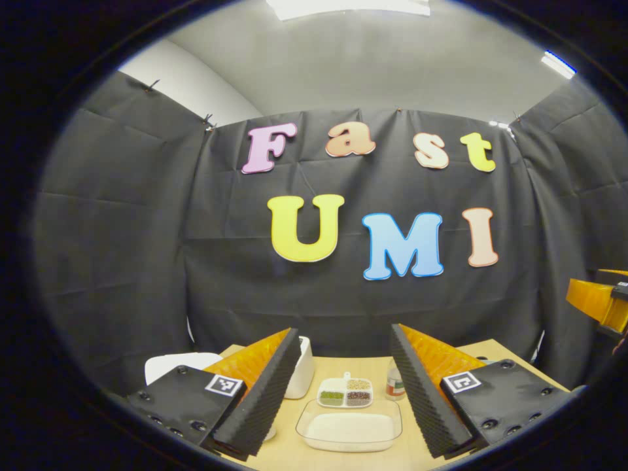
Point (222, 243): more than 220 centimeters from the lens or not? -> nope
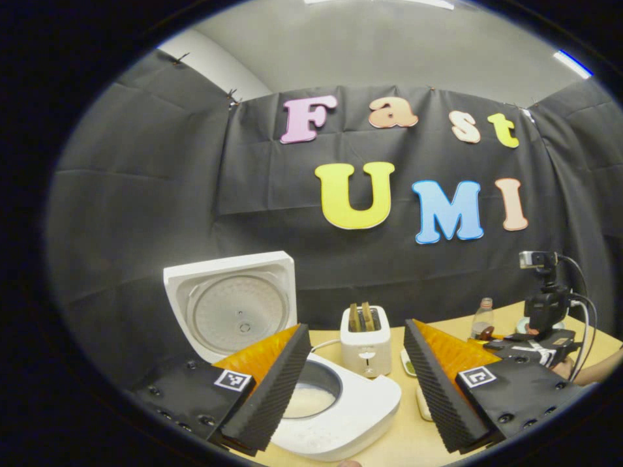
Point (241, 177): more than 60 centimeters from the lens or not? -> yep
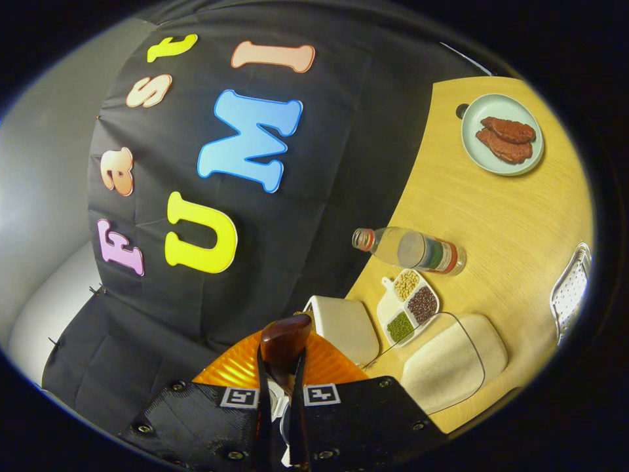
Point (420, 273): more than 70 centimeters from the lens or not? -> nope
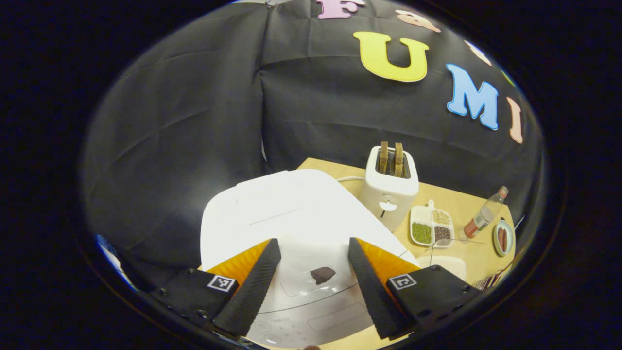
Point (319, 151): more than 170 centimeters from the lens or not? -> nope
